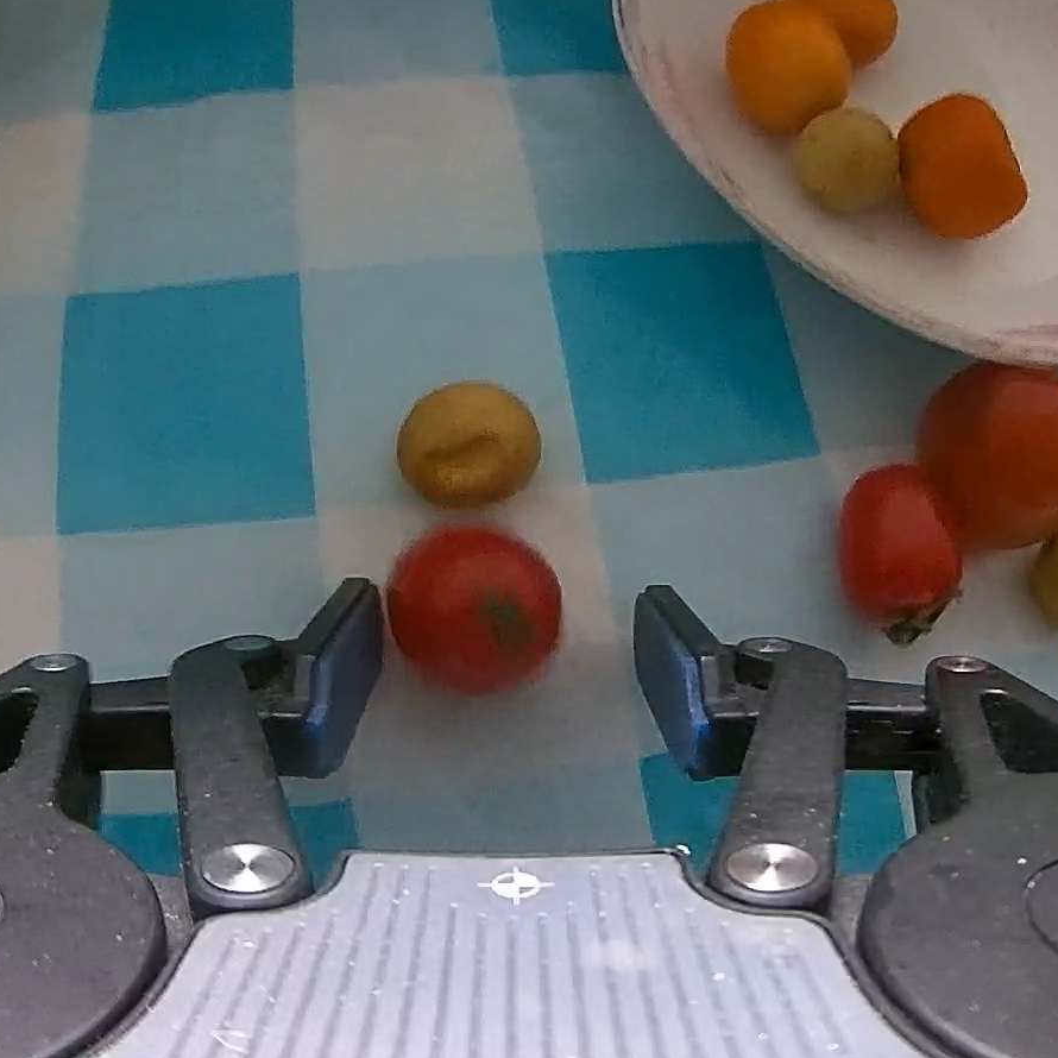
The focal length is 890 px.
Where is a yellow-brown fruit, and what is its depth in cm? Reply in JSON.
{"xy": [467, 445], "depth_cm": 16.5}
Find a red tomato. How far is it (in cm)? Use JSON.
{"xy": [477, 608], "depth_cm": 13.9}
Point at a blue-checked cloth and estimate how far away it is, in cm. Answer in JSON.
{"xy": [186, 334], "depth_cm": 18.8}
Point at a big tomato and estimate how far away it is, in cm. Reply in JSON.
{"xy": [1012, 453], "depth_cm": 16.5}
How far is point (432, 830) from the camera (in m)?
0.15
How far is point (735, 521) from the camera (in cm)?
18.6
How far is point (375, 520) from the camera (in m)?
0.18
